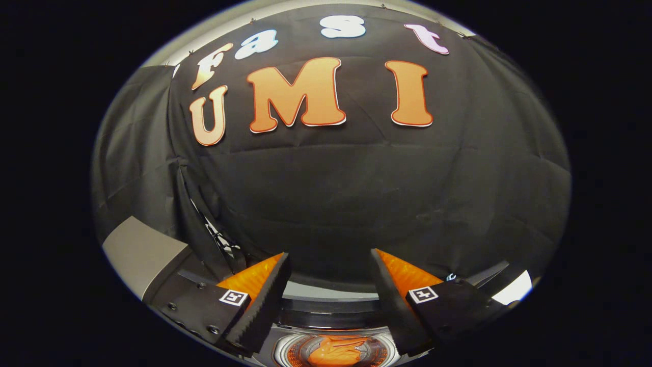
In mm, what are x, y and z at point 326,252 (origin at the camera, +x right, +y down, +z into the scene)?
(-22, 363, 803)

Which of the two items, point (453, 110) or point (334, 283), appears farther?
point (334, 283)

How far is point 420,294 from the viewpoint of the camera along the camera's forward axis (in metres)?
0.065

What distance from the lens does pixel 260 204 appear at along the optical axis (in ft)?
2.431

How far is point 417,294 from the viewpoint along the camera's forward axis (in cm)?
6.5

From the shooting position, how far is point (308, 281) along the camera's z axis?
1058 millimetres

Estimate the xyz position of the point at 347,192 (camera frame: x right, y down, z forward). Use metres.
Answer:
(0.061, 0.011, 0.615)

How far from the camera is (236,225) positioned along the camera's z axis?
3.014 ft

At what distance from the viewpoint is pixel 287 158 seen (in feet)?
1.970

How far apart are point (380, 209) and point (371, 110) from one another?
418 millimetres

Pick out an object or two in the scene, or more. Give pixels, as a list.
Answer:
- clothes (336, 352)
- washing machine (333, 318)
- flat grey panel (140, 250)

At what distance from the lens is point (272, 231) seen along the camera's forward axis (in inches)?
32.25

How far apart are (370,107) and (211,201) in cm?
106.0

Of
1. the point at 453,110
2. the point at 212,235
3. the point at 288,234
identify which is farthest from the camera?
the point at 212,235

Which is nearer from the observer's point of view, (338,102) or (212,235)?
(338,102)

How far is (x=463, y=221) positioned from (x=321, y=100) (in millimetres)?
832

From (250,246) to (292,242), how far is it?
1.394 ft

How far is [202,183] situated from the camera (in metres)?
0.827
